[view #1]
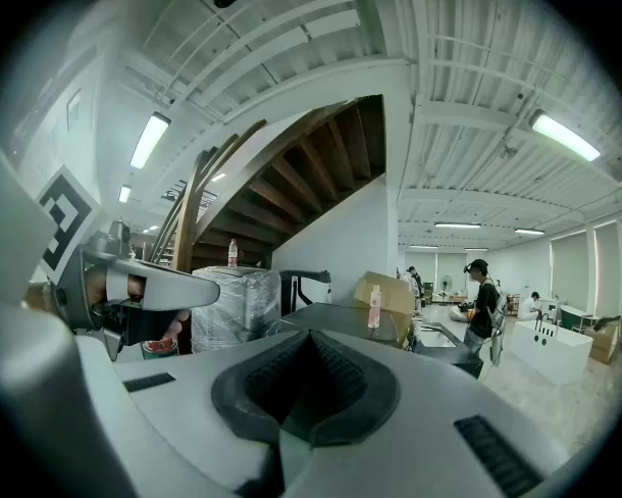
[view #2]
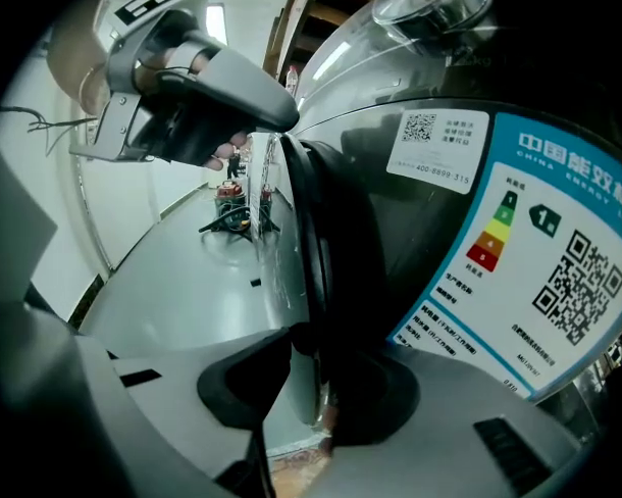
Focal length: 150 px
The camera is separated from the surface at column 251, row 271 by 101 cm.
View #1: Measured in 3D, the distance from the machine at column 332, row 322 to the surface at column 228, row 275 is 75 cm.
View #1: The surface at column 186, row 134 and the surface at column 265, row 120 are 104 cm apart.
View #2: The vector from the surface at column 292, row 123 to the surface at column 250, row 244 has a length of 130 cm.
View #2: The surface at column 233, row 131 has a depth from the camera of 11 cm.
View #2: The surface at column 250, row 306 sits 77 cm from the camera.
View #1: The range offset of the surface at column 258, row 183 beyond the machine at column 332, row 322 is 52 cm.
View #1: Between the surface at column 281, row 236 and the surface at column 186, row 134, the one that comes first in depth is the surface at column 186, row 134.
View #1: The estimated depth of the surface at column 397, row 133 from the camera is 114 cm.
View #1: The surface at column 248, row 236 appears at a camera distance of 182 cm.
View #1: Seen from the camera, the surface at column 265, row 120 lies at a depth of 113 cm.
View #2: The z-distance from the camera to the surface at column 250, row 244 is 129 cm.
